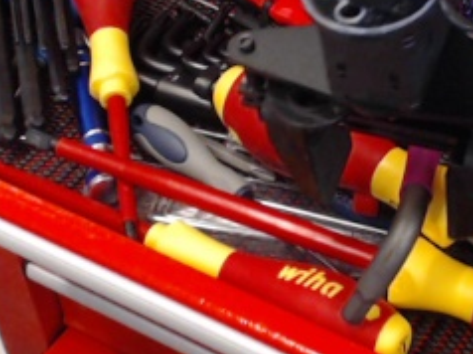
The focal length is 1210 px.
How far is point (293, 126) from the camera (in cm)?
38.0
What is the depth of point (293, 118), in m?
0.381
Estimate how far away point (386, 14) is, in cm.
31.9
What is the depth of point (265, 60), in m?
0.373
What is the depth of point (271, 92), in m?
0.383
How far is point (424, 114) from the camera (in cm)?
35.7
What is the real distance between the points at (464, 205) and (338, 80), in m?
0.062
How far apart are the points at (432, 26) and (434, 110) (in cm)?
2.5
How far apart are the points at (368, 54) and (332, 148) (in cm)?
8.4
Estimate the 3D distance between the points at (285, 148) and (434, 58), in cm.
6.3
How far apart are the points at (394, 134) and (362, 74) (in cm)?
3.8
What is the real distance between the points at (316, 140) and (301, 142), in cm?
1.4
